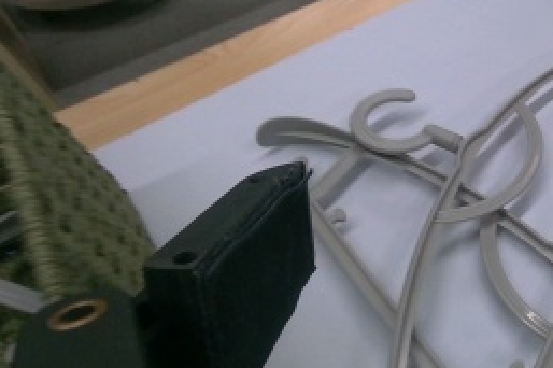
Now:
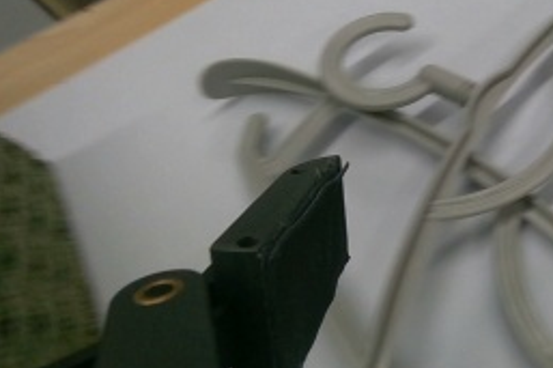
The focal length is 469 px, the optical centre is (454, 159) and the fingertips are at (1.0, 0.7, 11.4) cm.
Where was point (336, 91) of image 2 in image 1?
[363, 140]
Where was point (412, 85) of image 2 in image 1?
[418, 137]
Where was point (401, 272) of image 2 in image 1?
[419, 259]
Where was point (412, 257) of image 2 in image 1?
[425, 251]
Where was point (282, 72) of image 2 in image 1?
[322, 127]
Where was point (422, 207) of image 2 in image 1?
[431, 218]
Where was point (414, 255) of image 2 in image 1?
[426, 249]
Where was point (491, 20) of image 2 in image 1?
[470, 97]
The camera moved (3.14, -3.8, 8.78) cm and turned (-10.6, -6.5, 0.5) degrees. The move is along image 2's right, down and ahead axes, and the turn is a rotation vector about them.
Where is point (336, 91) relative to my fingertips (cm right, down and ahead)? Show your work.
Match in image 1: (363, 140)
Lens distortion: small
Corrected for the turn = (363, 140) rotated by (10.6, 6.5, -0.5) degrees = (415, 53)
Disparity in x = 415 - 336 = 79 px
Pixels from centre = 415 - 454 = -39 px
Depth = (focal length * move right - pixels from centre * move ahead) / disparity = (469 * 3.14 - (-39) * 8.78) / 79 = (1472.66 - (-342.42)) / 79 = 1815.08 / 79 = 23.0 cm
Right of the camera = (x - centre x) * depth / focal length = (336 - 454) * 23.0 / 469 = -5.8 cm
Down from the camera = (y - centre y) * depth / focal length = (91 - 159) * 23.0 / 469 = -3.3 cm
From the fingertips = (right, down, depth) - fingertips = (-5.8, -3.3, 23.0) - (1.0, 0.7, 11.4) = (-6.8, -4.0, 11.6) cm
Between the fingers? no
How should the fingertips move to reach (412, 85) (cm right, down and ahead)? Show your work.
Match in image 1: (418, 137)
Lens distortion: small
Corrected for the turn = (418, 137) rotated by (10.6, 6.5, -0.5) degrees = (471, 48)
Disparity in x = 471 - 412 = 59 px
Pixels from centre = 471 - 454 = 17 px
Depth = (focal length * move right - pixels from centre * move ahead) / disparity = (469 * 3.14 - 17 * 8.78) / 59 = (1472.66 - 149.26) / 59 = 1323.4 / 59 = 22.4 cm
Right of the camera = (x - centre x) * depth / focal length = (412 - 454) * 22.4 / 469 = -2.0 cm
Down from the camera = (y - centre y) * depth / focal length = (85 - 159) * 22.4 / 469 = -3.5 cm
From the fingertips = (right, down, depth) - fingertips = (-2.0, -3.5, 22.4) - (1.0, 0.7, 11.4) = (-3.0, -4.2, 11.0) cm
Between the fingers? no
